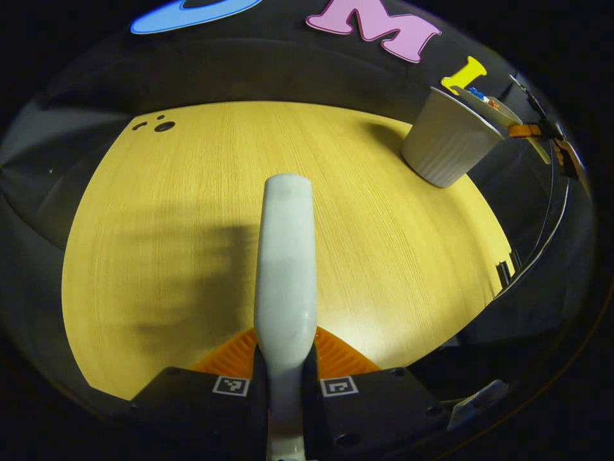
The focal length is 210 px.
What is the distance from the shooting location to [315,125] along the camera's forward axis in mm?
450

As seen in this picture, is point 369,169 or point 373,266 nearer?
point 373,266

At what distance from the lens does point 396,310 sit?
0.252 meters

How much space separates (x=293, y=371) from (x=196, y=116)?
572 millimetres

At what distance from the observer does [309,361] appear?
90mm

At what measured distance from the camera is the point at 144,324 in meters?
0.160

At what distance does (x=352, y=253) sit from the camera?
0.928ft

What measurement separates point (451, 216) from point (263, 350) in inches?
19.75

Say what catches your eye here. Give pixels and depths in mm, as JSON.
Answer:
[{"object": "broom", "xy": [286, 256], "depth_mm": 115}]

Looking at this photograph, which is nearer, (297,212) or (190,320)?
(297,212)

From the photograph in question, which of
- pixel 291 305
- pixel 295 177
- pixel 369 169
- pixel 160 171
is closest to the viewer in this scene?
pixel 291 305

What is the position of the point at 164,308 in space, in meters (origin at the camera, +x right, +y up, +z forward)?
(-0.163, -0.105, 0.180)

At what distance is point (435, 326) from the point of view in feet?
0.824

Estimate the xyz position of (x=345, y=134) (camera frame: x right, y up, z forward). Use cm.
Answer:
(10.2, 27.1, 45.8)

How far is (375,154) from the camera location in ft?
1.445

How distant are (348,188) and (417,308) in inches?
10.01

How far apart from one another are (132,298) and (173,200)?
0.564ft

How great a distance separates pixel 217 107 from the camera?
420 mm
